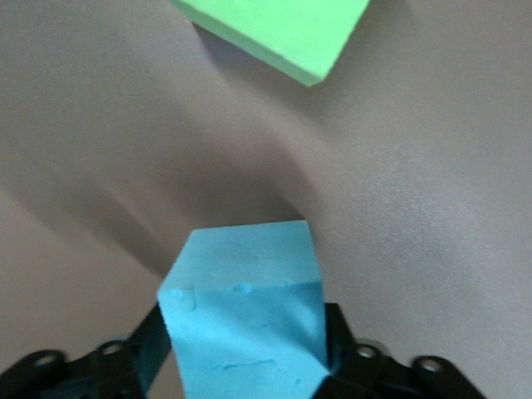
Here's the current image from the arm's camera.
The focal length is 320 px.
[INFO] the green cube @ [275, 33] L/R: right
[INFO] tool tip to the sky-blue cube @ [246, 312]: 5.0 centimetres
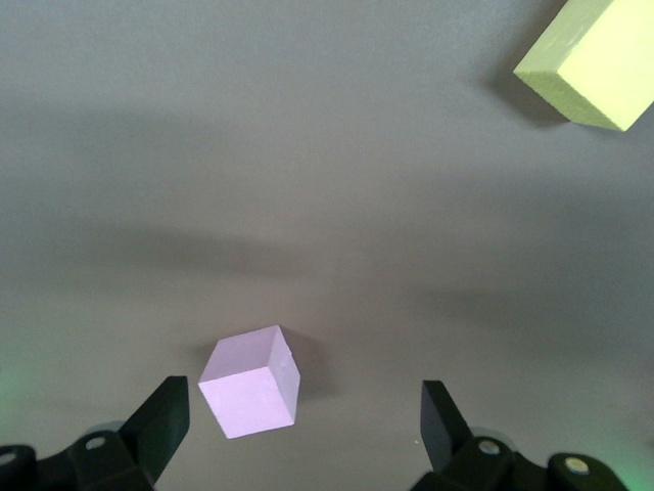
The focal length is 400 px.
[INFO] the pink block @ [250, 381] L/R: left
